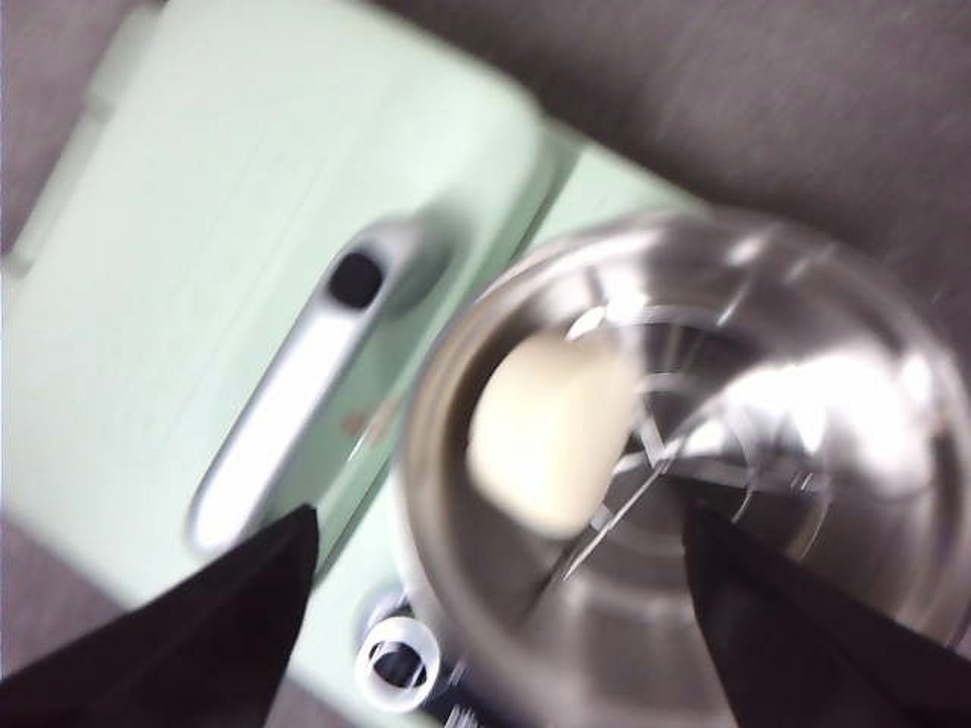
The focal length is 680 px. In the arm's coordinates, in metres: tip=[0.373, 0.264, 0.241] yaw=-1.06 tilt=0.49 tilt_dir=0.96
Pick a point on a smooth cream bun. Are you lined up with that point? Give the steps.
Smooth cream bun: pixel (549, 433)
Where the gripper would land: (562, 479)
Offset right in the picture ≈ -0.003 m
Offset up in the picture ≈ 0.014 m
Picture right, in the arm's axes = (cos(yaw), sin(yaw)) = (cos(-1.06), sin(-1.06)) = (0.489, -0.872)
Picture up, in the arm's axes = (-sin(yaw), cos(yaw)) = (0.872, 0.489)
Move = offset right × picture right + offset up × picture up = -0.003 × (0.489, -0.872) + 0.014 × (0.872, 0.489) = (0.011, 0.009) m
New position = tip + move = (0.373, 0.264) + (0.011, 0.009) = (0.384, 0.273) m
Length of the move = √(0.011² + 0.009²) = 0.014 m
Lined up (within 0.02 m)? 0.014 < 0.02, so yes
